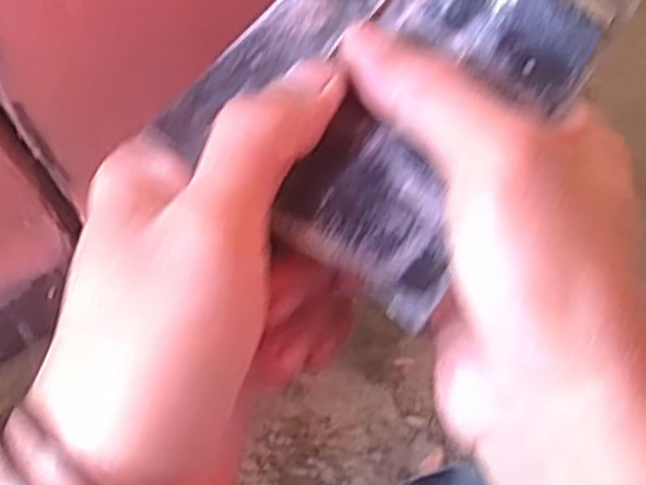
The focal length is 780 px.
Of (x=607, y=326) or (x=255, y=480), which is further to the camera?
(x=255, y=480)

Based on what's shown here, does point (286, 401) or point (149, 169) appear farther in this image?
point (286, 401)

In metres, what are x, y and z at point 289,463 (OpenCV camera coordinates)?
(-0.038, 0.246, 0.863)

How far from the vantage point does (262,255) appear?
8.13 inches

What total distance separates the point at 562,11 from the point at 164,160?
0.438ft

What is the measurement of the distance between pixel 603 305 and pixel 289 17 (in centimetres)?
13.5

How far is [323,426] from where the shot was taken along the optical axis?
0.888 meters

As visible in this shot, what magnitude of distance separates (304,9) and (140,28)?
0.069m

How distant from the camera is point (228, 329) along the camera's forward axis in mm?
196

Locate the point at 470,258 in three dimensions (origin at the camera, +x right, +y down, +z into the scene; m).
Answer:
(0.038, 0.004, 0.202)

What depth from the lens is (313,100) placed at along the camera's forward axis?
222mm

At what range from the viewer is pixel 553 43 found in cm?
25.0

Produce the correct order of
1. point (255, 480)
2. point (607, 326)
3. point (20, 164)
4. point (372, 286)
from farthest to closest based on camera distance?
1. point (255, 480)
2. point (20, 164)
3. point (372, 286)
4. point (607, 326)

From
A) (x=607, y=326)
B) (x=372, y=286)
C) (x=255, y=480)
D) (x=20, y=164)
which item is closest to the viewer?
(x=607, y=326)

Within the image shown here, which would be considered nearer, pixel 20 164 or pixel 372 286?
pixel 372 286

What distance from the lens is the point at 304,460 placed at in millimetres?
864

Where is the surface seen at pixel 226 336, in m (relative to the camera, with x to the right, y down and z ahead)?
(-0.024, 0.023, 0.196)

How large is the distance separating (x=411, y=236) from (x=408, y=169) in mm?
22

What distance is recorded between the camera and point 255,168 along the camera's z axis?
205 mm

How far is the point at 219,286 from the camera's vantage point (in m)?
0.195

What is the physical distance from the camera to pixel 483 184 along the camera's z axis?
19.9 centimetres

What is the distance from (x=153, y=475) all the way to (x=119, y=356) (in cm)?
3.2

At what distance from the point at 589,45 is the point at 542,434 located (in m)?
0.126
